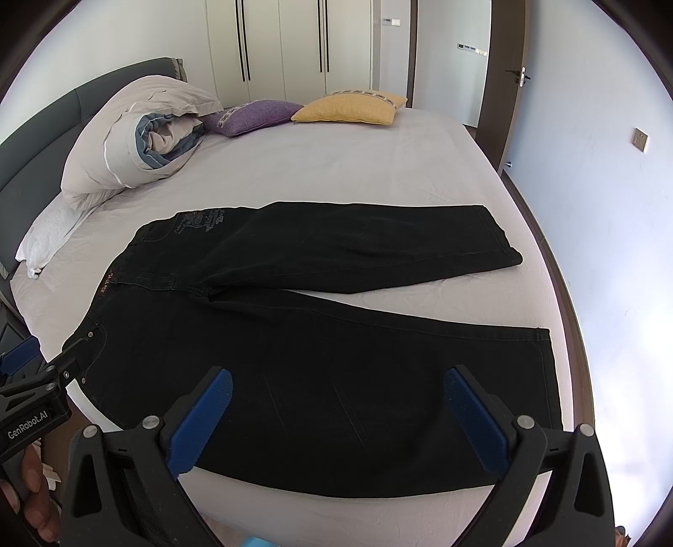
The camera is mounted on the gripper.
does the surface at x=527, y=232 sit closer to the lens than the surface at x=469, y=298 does No.
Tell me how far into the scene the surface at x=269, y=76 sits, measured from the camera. Roughly 79.8 in.
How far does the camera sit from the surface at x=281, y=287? Roughly 13.1 in.
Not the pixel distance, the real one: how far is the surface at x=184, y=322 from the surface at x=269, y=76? Roughly 116.8 in.
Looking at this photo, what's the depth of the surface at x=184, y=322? Roughly 11.5 in.
